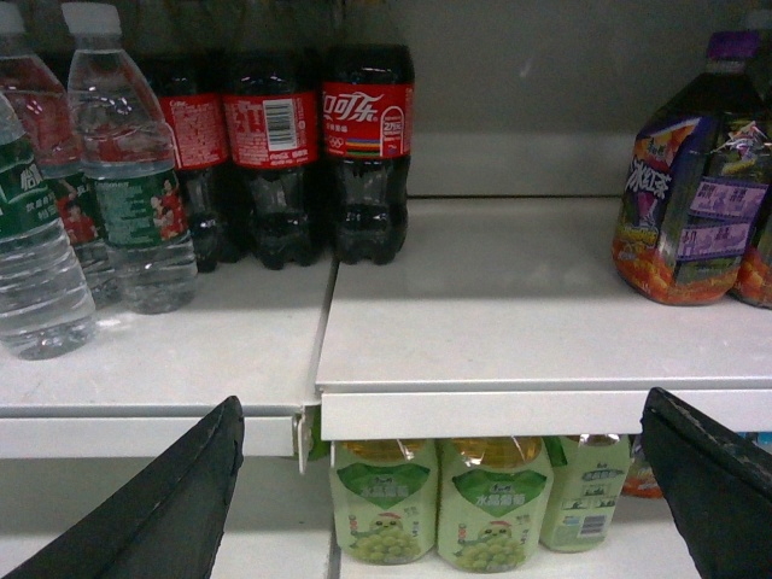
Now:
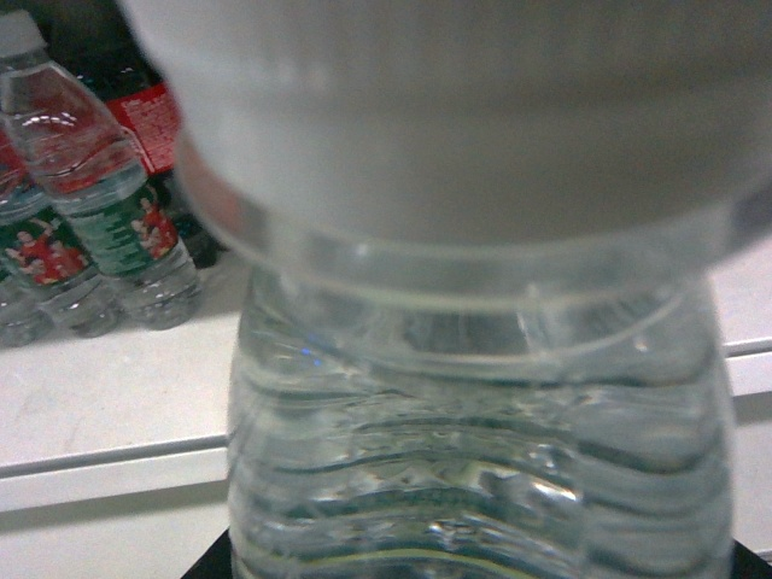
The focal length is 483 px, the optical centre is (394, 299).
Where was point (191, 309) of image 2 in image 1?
[181, 302]
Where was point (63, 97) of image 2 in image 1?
[123, 80]
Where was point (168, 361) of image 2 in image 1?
[148, 341]
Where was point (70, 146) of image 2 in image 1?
[117, 118]
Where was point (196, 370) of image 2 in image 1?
[173, 352]
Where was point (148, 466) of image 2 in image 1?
[104, 426]
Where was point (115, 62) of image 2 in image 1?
[172, 71]
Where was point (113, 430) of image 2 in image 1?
[78, 389]
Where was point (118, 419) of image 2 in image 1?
[85, 381]
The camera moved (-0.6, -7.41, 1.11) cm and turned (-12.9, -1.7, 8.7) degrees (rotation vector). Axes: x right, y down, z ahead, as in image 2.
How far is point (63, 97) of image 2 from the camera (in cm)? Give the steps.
Same point in image 1: (123, 80)
Lens distortion: small
Without the rotation = (123, 80) rotated by (12.9, 1.7, -8.7) degrees = (66, -12)
Shift in y = -12 - 97 = -109 px
Pixels from centre = -12 - 299 = -311 px
Depth = (focal length × move down - pixels from centre × move ahead) / shift = (483 × (-7.41) - (-311) × 1.11) / (-109) = (-3579.03 - (-345.21)) / (-109) = -3233.82 / (-109) = 29.7 cm
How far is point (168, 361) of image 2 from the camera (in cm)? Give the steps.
Same point in image 1: (148, 341)
Lens distortion: small
Without the rotation = (148, 341) rotated by (12.9, 1.7, -8.7) degrees = (167, 268)
Shift in y = 268 - 361 = -93 px
Pixels from centre = 268 - 299 = -31 px
Depth = (focal length × move down - pixels from centre × move ahead) / shift = (483 × (-7.41) - (-31) × 1.11) / (-93) = (-3579.03 - (-34.41)) / (-93) = -3544.62 / (-93) = 38.1 cm
